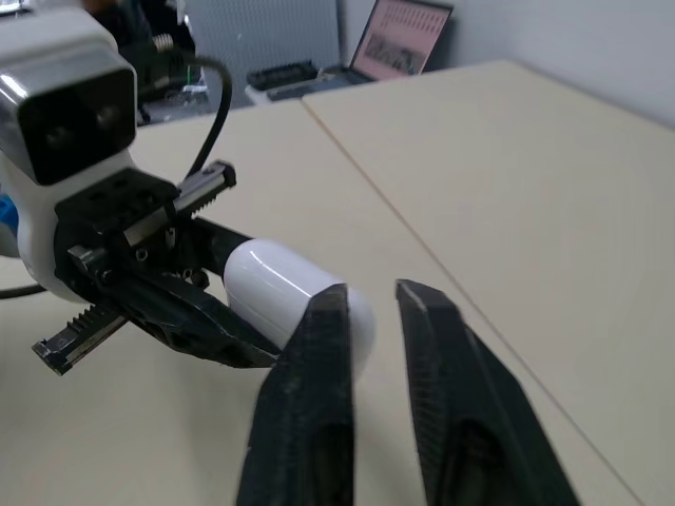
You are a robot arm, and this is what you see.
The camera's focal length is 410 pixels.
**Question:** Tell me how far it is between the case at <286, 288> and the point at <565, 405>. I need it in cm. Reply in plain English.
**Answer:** Looks like 21.8 centimeters.

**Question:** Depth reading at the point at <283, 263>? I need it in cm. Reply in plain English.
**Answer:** I'd say 13.0 centimeters.

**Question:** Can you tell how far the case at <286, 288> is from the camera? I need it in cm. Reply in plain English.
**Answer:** Close to 12.1 centimeters.

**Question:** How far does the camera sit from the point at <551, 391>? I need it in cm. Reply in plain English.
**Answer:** Its depth is about 25.7 centimeters.

